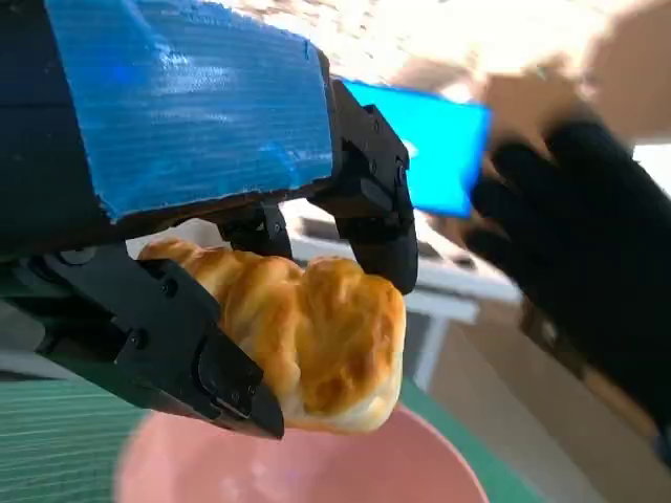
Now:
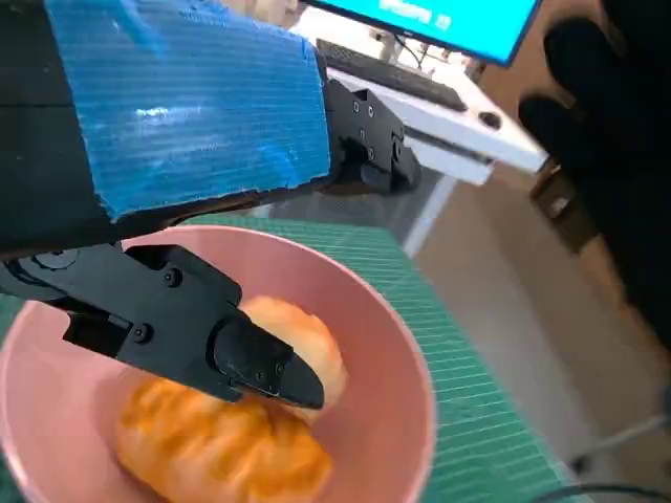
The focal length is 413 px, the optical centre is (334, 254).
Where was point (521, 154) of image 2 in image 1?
[499, 289]
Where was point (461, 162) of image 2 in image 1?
[448, 304]
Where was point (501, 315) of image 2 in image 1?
[529, 458]
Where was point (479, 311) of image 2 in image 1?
[504, 457]
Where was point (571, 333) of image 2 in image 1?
[610, 468]
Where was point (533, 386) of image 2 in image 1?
out of view
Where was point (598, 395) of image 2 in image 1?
out of view
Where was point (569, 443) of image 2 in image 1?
out of view
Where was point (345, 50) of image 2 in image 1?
[326, 224]
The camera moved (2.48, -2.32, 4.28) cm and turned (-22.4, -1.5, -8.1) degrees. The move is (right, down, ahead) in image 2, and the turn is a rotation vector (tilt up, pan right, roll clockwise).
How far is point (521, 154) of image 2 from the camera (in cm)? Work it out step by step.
Same point in image 1: (499, 289)
Lens distortion: small
Corrected for the turn = (499, 289) rotated by (22.4, 1.5, 8.1) degrees = (522, 149)
Parallax in y = 149 - 154 = -5 px, too small to triangulate
Depth ≈ 101.0 cm
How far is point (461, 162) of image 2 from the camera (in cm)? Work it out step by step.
Same point in image 1: (448, 304)
Lens distortion: small
Corrected for the turn = (448, 304) rotated by (22.4, 1.5, 8.1) degrees = (466, 157)
Parallax in x = 466 - 461 = 5 px, too small to triangulate
Depth ≈ 102.5 cm
